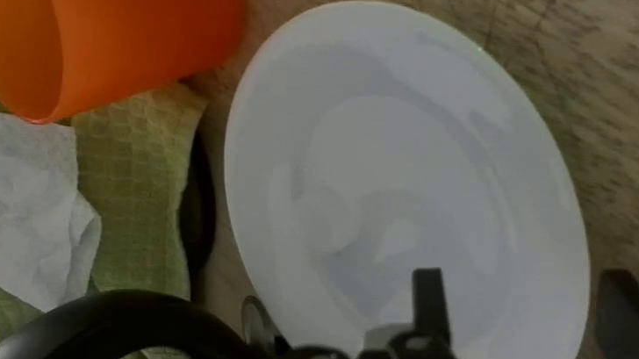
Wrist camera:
Input: Depth of pixel (346, 158) from the viewer?
[1] 12.3 centimeters [2] 53.9 centimeters [3] 112.9 centimeters [4] 25.7 centimeters
Output: [4] 25.7 centimeters
Input: what depth is pixel (546, 68) at
[1] 28.9 centimeters [2] 19.3 centimeters
Output: [2] 19.3 centimeters
Input: Which is closer: the orange cup at (127, 12), the green cloth at (136, 205)?
[1] the orange cup [2] the green cloth
Output: [1] the orange cup
Input: Depth to the white plate at (400, 152), please.
[1] 33.3 centimeters [2] 16.9 centimeters [3] 12.0 centimeters [4] 23.7 centimeters
Output: [4] 23.7 centimeters
Input: Give the 3D distance separating the orange cup at (127, 12) and the green cloth at (136, 205).
[1] 38.8 centimeters [2] 7.4 centimeters [3] 22.4 centimeters [4] 12.9 centimeters
Output: [4] 12.9 centimeters
